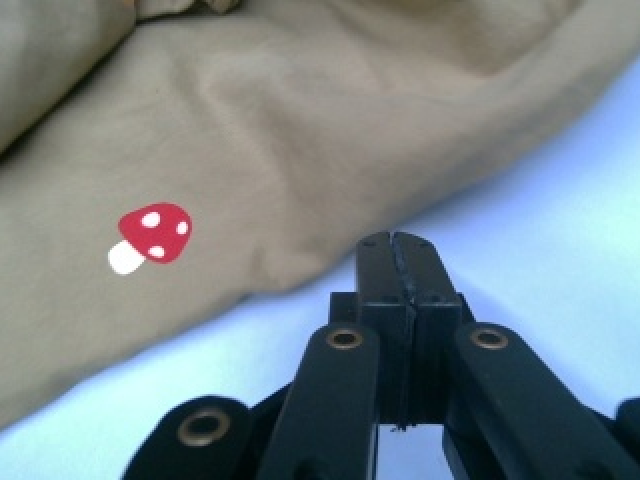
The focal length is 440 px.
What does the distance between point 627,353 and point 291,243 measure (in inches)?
4.26

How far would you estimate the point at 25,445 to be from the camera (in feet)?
0.411

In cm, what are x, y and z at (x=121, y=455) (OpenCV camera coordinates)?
(-5.4, 5.9, 12.3)

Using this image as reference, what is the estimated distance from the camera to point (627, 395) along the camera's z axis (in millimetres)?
119

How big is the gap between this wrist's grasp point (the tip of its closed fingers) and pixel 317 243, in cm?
2.5

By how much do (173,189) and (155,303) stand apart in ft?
0.131

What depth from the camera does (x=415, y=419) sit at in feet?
0.259

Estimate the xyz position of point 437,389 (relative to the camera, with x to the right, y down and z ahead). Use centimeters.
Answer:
(2.1, 2.7, 7.7)

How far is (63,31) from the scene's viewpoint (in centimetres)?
14.5

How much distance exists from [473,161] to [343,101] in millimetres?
45

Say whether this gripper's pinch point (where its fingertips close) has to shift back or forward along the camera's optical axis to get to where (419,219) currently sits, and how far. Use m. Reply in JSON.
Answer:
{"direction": "forward", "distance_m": 0.033}

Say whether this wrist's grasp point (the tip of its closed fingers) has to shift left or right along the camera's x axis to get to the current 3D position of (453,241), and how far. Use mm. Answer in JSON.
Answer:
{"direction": "right", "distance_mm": 26}

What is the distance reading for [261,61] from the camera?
6.72 inches

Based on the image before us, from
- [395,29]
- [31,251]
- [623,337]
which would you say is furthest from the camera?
[395,29]

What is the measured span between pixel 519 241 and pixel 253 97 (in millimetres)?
109

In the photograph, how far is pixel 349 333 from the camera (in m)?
0.073

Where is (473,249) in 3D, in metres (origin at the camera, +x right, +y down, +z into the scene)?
(0.050, 0.003, 0.139)

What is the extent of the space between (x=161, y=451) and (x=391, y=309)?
1.63 inches

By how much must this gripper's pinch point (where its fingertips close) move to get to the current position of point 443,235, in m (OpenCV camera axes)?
(0.023, -0.008, 0.030)

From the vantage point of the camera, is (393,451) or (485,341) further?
(393,451)

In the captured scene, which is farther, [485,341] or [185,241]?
[185,241]

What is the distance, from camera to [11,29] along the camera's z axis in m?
0.137

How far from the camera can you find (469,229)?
0.141 meters

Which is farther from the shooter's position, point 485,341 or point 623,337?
point 623,337

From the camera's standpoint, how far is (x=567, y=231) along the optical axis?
0.456ft

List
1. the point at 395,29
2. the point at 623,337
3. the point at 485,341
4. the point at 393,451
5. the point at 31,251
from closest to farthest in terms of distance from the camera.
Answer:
the point at 485,341
the point at 393,451
the point at 623,337
the point at 31,251
the point at 395,29

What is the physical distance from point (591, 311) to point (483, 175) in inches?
2.13
